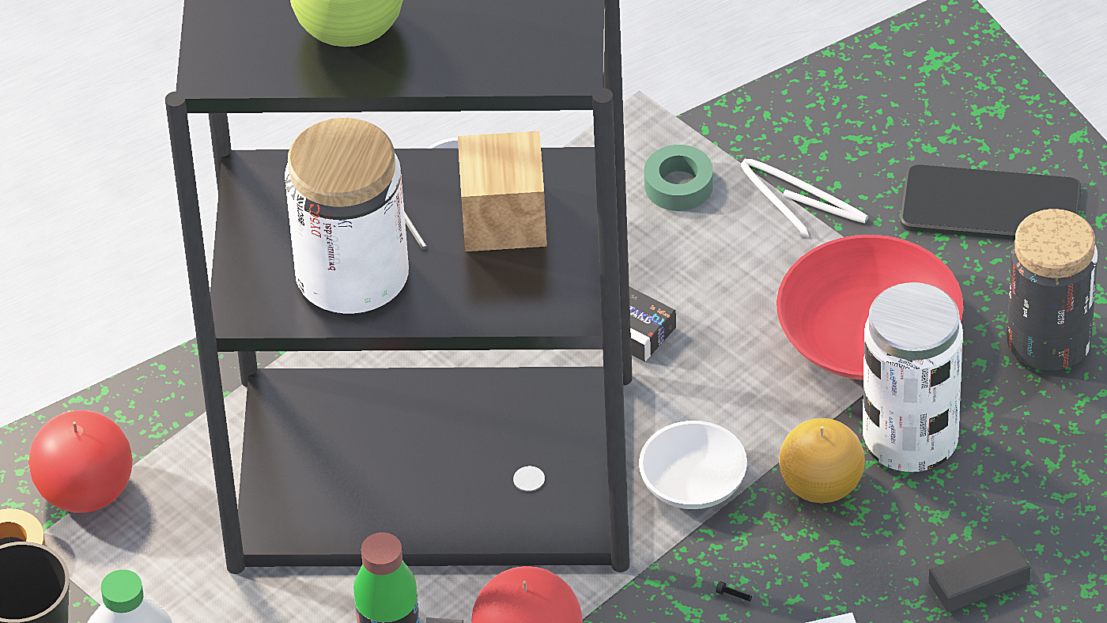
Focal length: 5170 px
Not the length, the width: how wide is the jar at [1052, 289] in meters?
0.07 metres.
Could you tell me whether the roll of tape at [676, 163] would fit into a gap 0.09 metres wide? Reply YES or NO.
YES.
